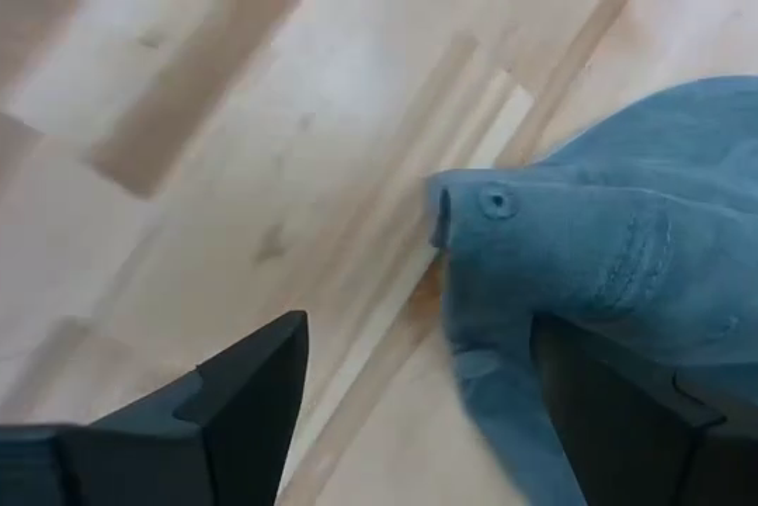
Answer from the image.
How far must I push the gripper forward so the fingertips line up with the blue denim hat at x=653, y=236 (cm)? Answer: About 1.0cm
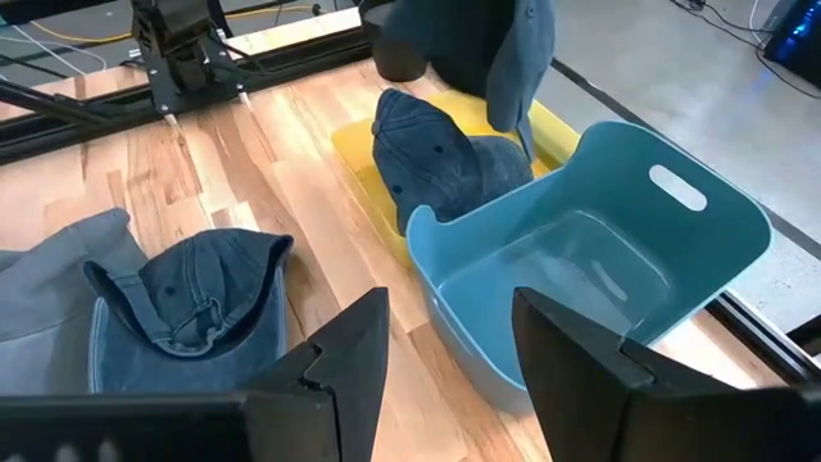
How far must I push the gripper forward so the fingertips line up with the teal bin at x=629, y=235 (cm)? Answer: About 33.5cm
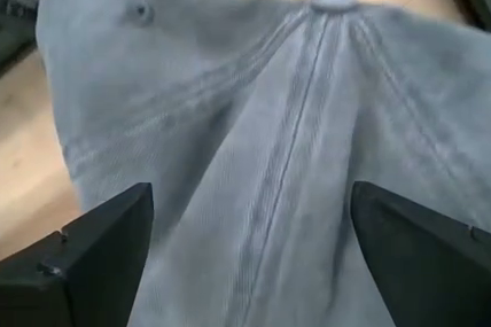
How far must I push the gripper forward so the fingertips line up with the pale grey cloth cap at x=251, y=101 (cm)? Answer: About 2.3cm
